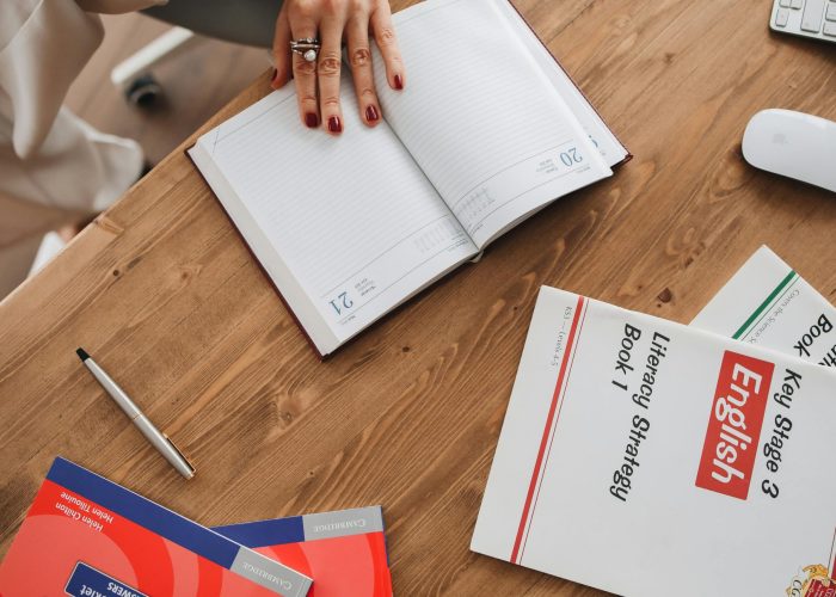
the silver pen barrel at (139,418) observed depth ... 79.8 cm
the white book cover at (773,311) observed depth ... 80.7 cm
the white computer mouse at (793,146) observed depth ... 81.9 cm
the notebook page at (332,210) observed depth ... 81.2 cm
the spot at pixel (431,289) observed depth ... 82.0 cm
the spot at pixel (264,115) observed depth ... 84.1 cm
